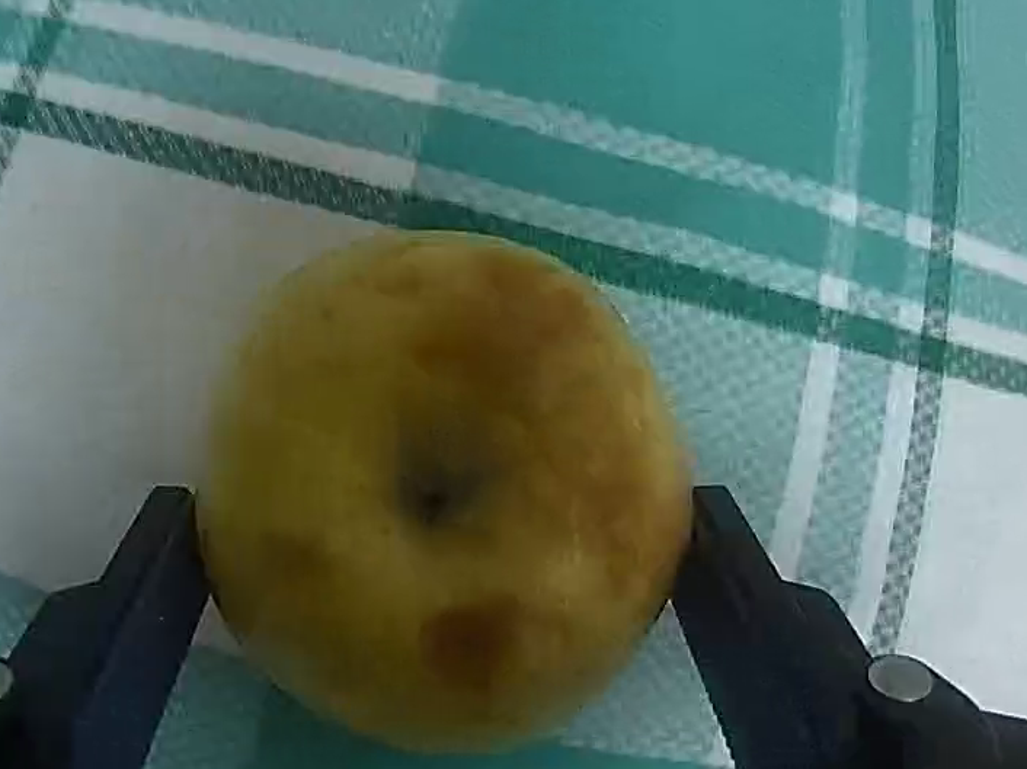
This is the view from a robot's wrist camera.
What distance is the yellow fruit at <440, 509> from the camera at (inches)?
I'd estimate 3.7 inches.

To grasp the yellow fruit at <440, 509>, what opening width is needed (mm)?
I'd put it at 58 millimeters.

